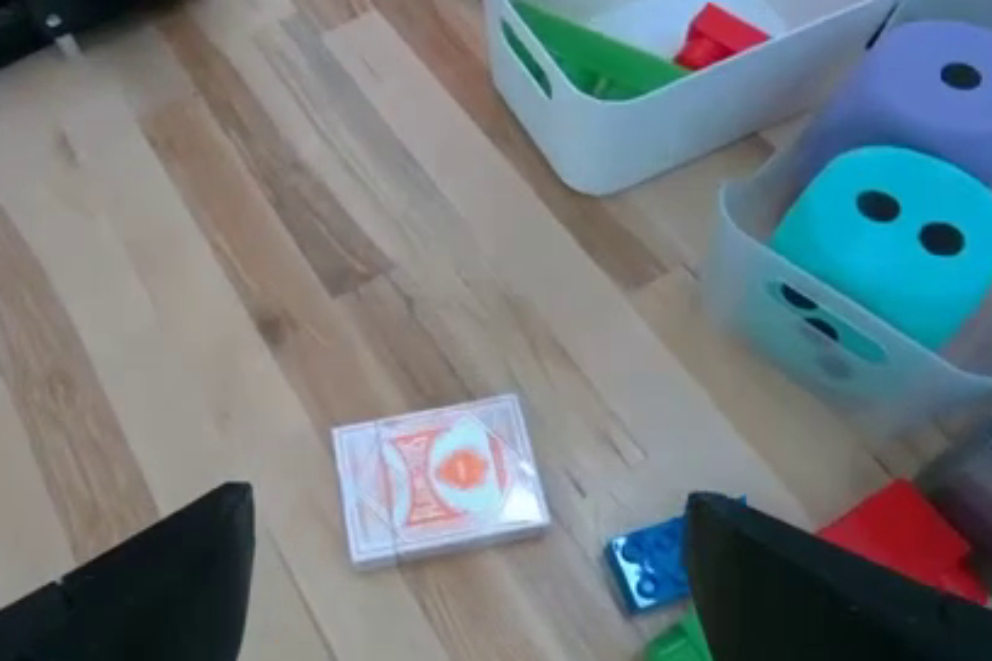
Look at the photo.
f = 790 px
From the fingertips, the distance to the teal die comes to 0.305 metres.
